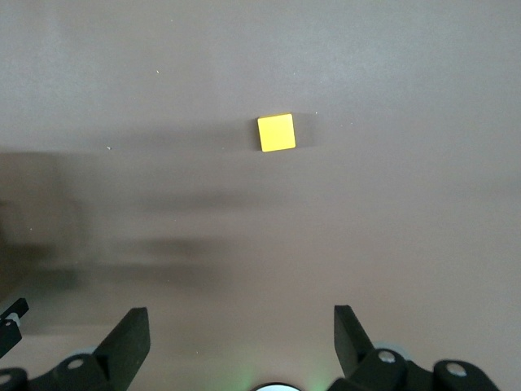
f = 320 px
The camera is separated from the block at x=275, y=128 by 46.0 cm.
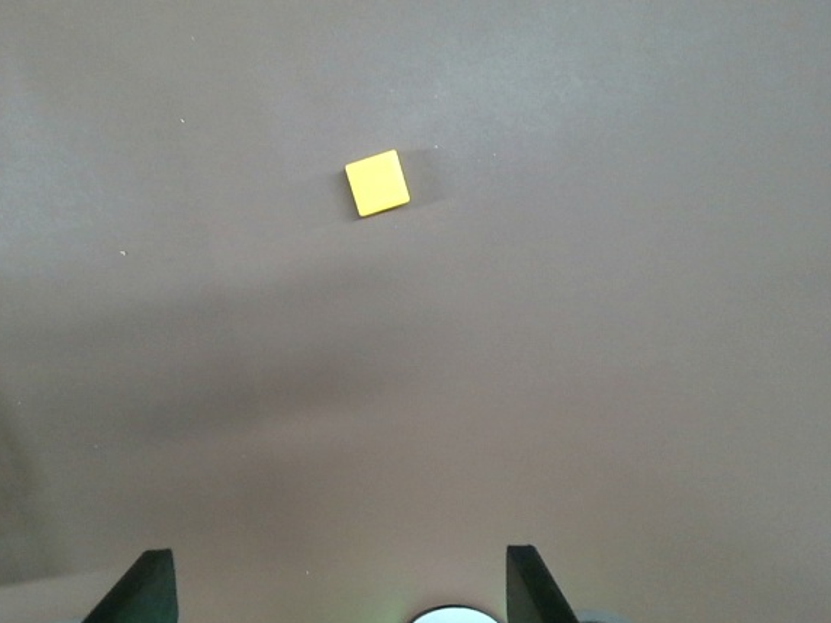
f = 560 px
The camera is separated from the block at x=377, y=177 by 52.7 cm.
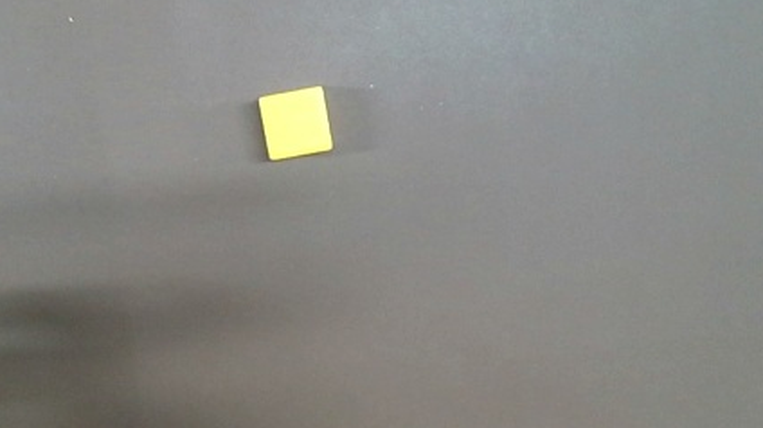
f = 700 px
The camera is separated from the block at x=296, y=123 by 53.8 cm.
